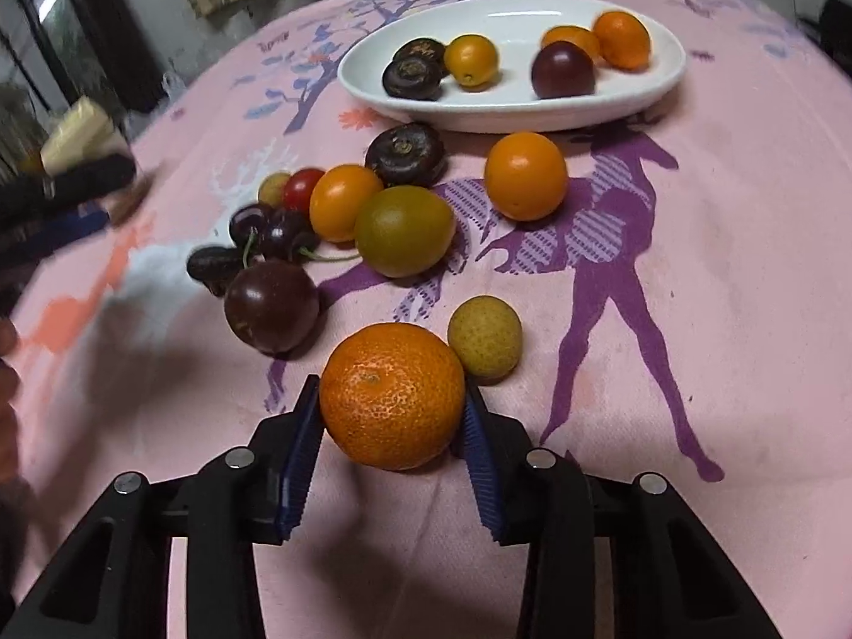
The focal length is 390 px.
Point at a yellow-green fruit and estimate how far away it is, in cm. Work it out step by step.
Position in the image: (485, 329)
Endpoints: (465, 301), (510, 371)
Size in pixels = √((510 − 465)² + (371 − 301)²) = 83 px
True size ≈ 2.7 cm
Distance from the camera = focal length × true size / size in pixels = 390 × 2.7 / 83 = 12.7 cm
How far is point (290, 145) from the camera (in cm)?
27.0
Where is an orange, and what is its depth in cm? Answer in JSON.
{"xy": [391, 382], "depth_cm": 10.2}
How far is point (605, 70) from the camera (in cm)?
21.2
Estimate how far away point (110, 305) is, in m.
0.234
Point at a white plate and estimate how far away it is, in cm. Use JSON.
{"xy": [513, 21], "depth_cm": 28.8}
